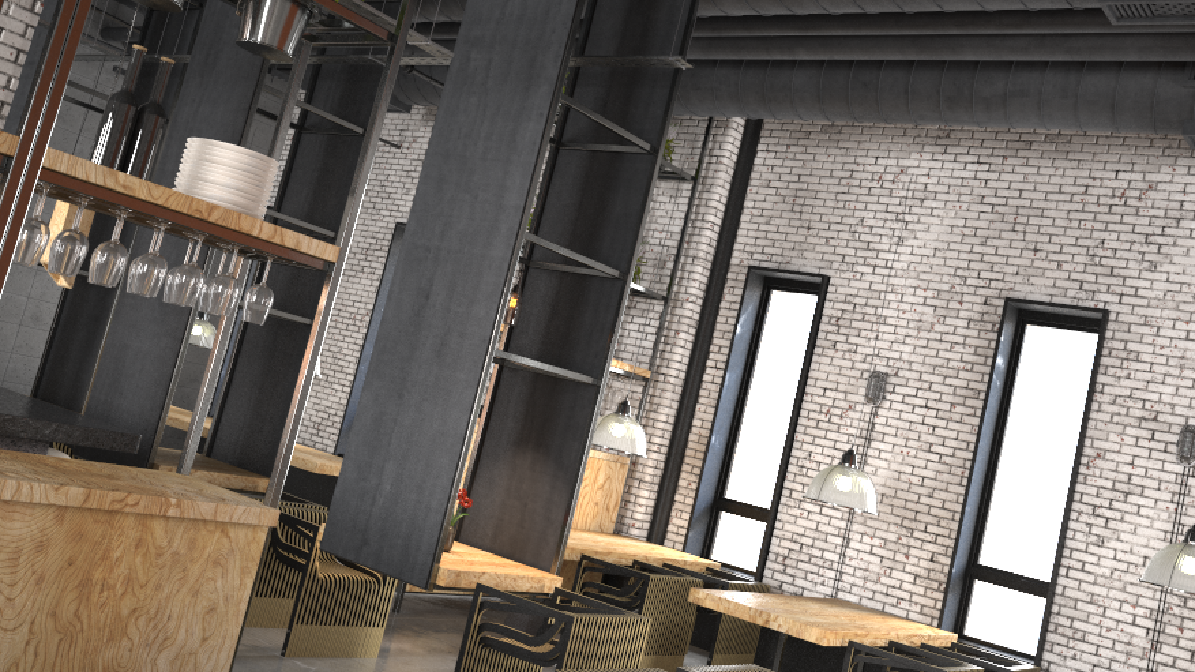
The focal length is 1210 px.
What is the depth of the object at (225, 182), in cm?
449.9
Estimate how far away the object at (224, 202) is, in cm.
449.0
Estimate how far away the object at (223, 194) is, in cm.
449.4
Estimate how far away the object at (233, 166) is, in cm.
450.6
